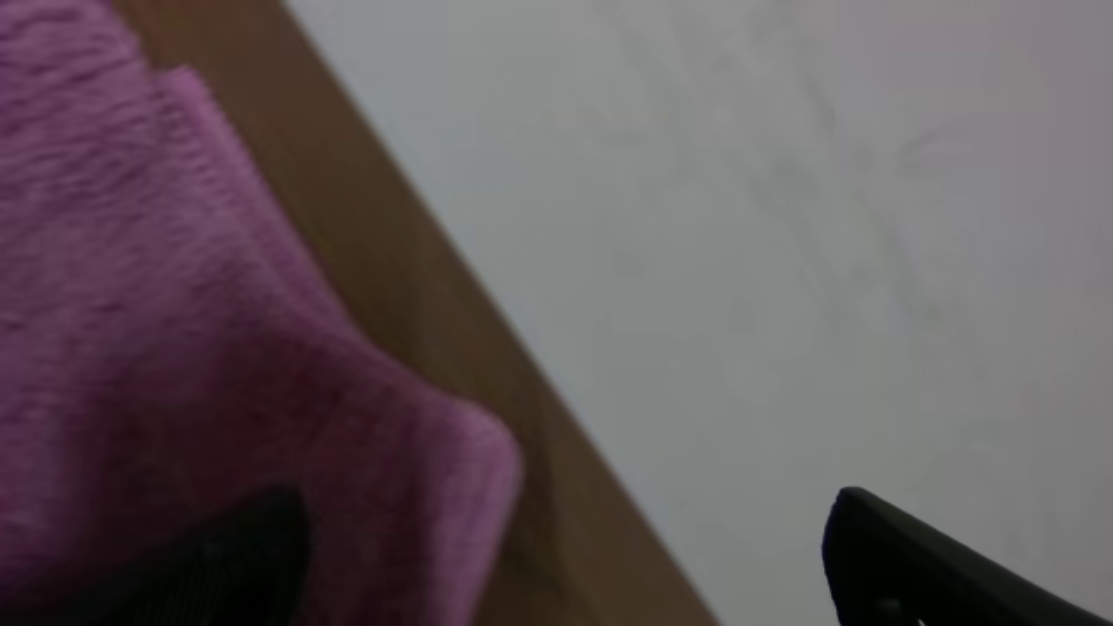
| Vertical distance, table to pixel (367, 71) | 0.000m |
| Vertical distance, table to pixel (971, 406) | 0.148m |
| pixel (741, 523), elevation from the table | 0.031m |
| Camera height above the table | 0.145m |
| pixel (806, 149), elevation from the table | 0.129m |
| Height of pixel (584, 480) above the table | 0.000m |
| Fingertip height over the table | 0.084m |
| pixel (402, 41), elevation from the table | 0.019m |
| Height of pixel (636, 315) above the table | 0.039m |
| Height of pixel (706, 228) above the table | 0.083m |
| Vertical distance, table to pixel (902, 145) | 0.159m |
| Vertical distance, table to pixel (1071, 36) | 0.215m |
